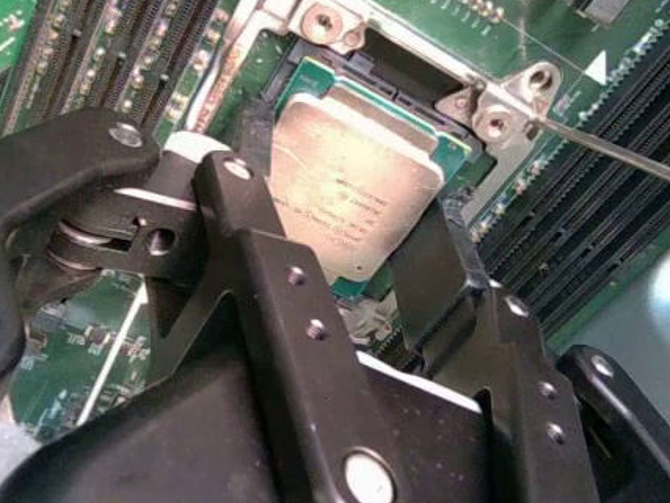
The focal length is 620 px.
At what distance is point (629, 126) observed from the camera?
0.150 meters

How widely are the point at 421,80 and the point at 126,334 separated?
0.368 ft

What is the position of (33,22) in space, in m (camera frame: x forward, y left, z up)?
(0.123, 0.063, 0.048)

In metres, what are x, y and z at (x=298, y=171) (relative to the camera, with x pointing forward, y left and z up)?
(0.145, 0.009, 0.019)

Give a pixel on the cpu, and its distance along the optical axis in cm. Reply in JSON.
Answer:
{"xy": [352, 180], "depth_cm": 14.7}

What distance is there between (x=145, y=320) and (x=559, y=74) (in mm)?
128

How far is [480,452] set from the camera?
3.37 inches

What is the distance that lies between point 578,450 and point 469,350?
2.9 cm

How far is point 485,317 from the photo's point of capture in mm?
116

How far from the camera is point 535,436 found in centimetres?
8.5

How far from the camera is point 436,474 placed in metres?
0.078

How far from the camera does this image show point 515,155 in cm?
15.3

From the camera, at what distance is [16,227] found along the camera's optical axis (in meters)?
0.074

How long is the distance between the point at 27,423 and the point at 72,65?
13.2 cm

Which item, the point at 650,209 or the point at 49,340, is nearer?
the point at 650,209

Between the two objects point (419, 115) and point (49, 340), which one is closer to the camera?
point (419, 115)

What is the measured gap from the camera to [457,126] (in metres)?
0.146

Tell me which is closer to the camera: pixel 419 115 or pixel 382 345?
pixel 419 115
